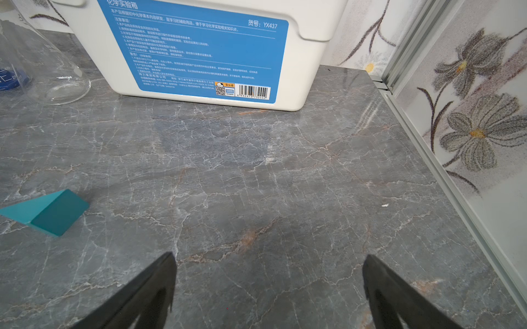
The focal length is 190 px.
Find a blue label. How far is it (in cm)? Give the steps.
Position in the image: (193, 50)
Edges: (116, 40), (281, 65)
Size in pixels = √((281 − 116)² + (65 − 40)²) = 167 px
True size ≈ 18.2 cm
Depth = focal length × true size / size in pixels = 190 × 18.2 / 167 = 20.7 cm
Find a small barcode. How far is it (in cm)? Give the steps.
Position in the image: (255, 91)
Edges: (236, 90), (269, 93)
Size in pixels = √((269 − 236)² + (93 − 90)²) = 33 px
True size ≈ 4.5 cm
Depth = focal length × true size / size in pixels = 190 × 4.5 / 33 = 25.9 cm
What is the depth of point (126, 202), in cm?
17.7
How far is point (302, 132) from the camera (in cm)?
26.6
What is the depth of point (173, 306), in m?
0.136
